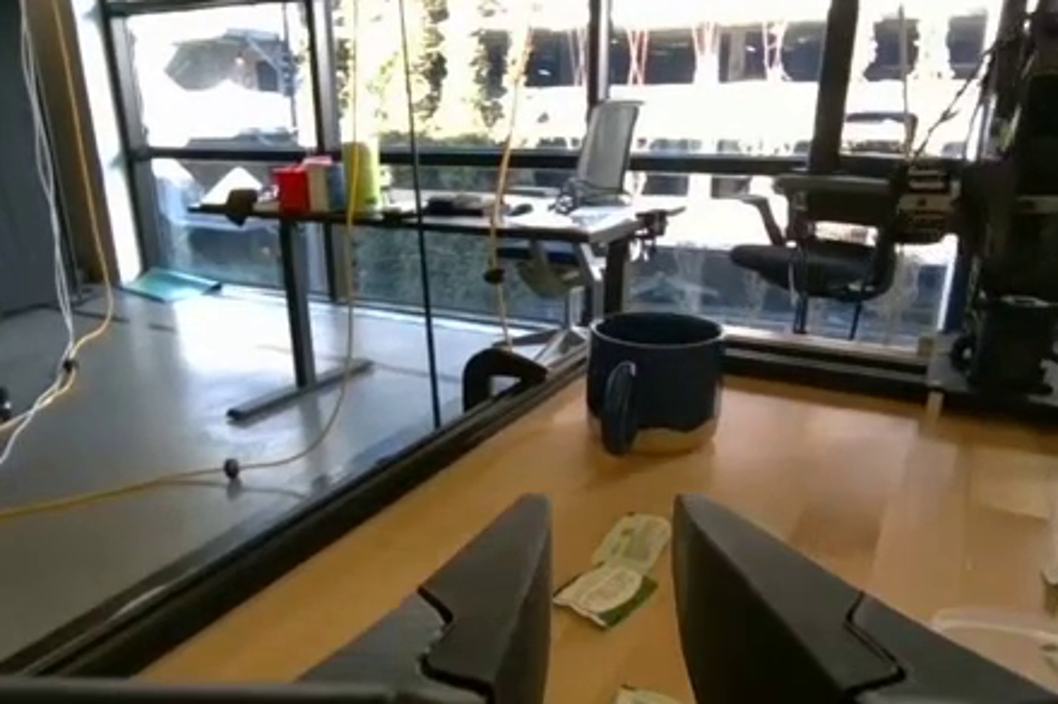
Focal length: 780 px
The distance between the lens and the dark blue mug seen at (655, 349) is 0.555 m.
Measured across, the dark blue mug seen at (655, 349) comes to 0.100 m.
